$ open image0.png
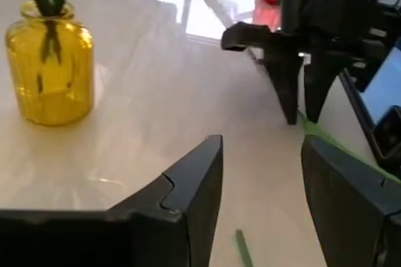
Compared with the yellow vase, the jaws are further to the right in the image.
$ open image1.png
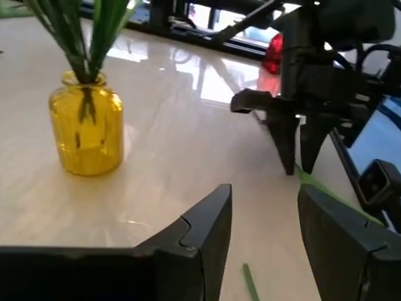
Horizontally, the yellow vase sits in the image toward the left.
